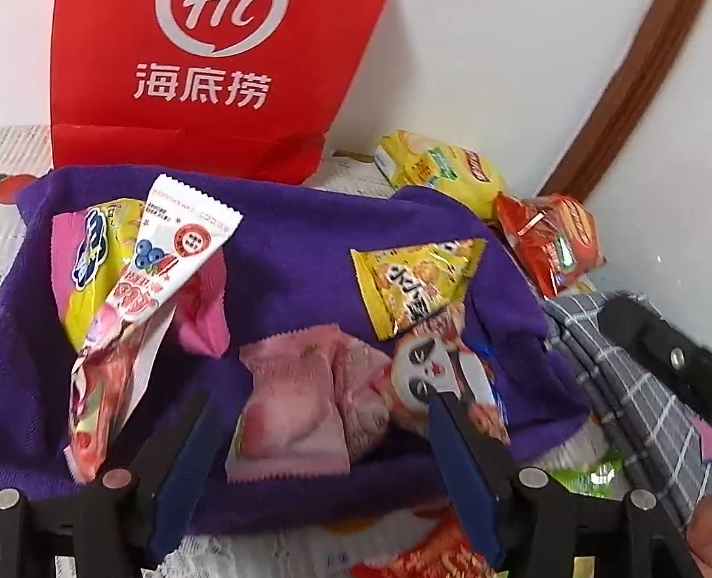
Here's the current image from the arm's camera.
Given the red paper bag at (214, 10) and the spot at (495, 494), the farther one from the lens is the red paper bag at (214, 10).
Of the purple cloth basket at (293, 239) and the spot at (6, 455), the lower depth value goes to the spot at (6, 455).
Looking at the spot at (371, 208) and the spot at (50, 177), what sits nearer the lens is the spot at (50, 177).
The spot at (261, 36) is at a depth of 22.4 centimetres.
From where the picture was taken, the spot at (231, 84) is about 24.4 centimetres away.
